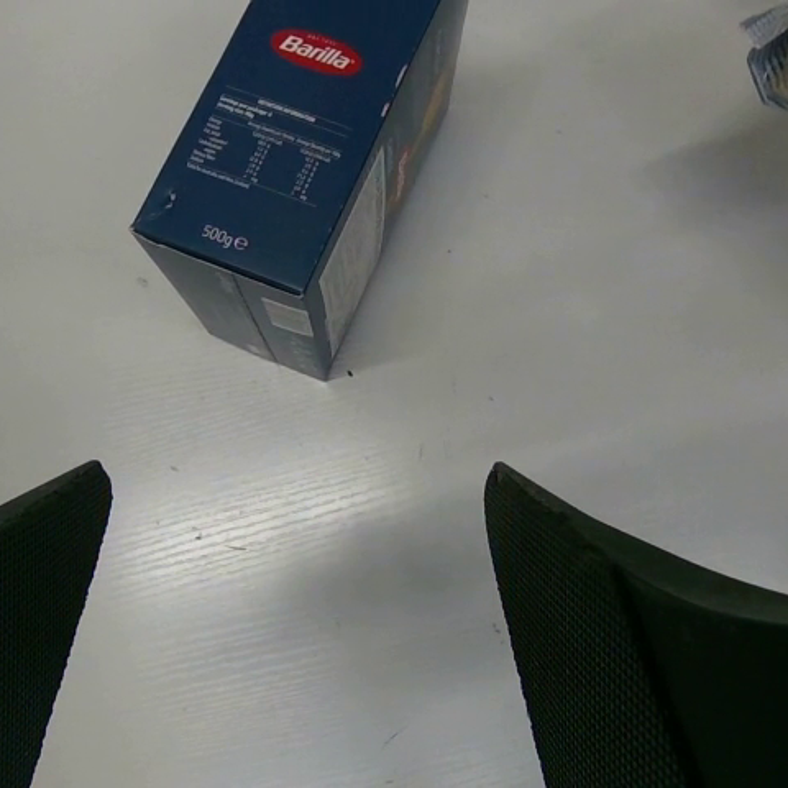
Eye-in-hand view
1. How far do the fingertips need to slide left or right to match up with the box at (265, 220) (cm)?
1.6 centimetres left.
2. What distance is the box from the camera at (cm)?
24.8 centimetres.
